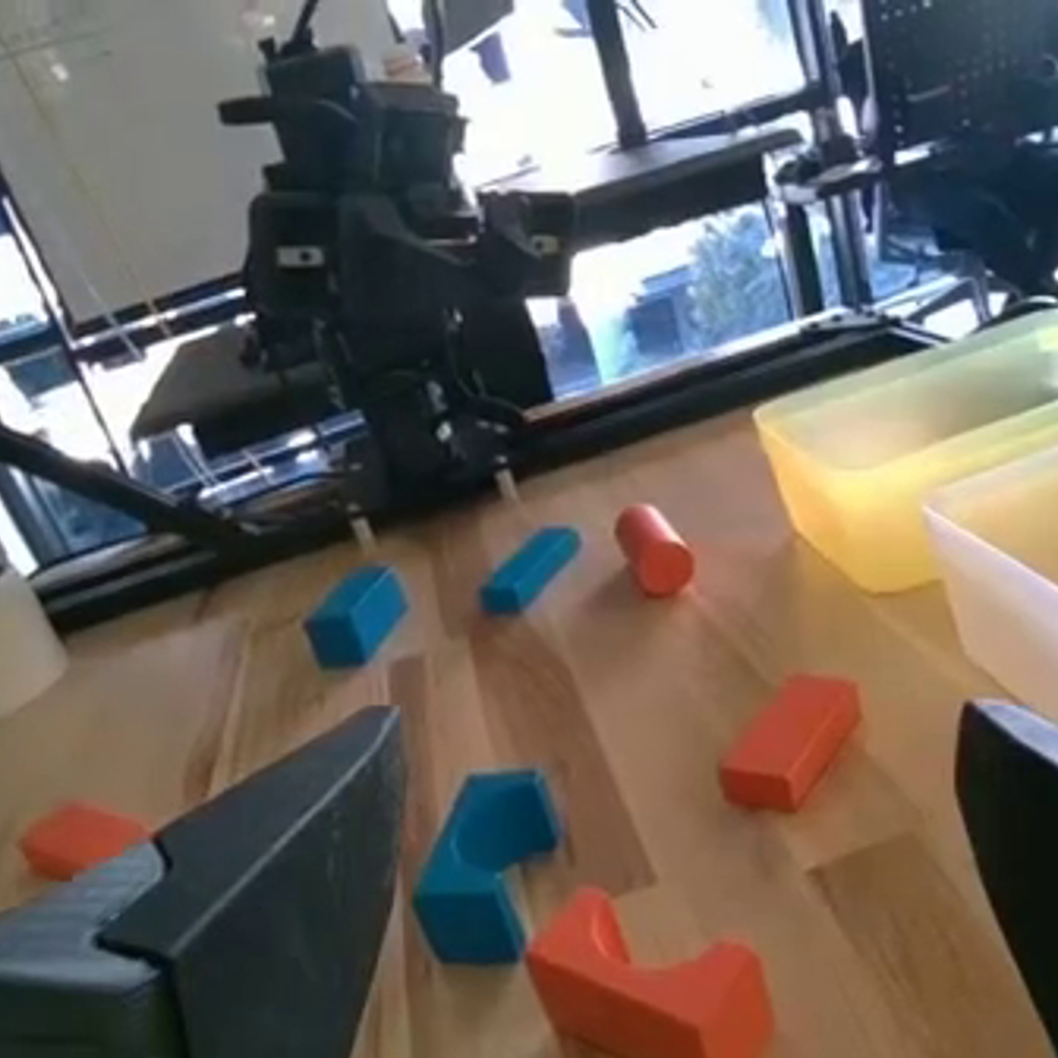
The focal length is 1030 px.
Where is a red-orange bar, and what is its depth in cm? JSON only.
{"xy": [776, 766], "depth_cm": 35.6}
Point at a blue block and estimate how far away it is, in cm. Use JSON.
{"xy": [502, 829], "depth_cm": 36.3}
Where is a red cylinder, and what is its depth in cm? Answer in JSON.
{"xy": [656, 549], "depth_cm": 52.1}
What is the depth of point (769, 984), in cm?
29.1
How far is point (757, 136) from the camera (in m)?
1.221
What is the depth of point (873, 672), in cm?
41.8
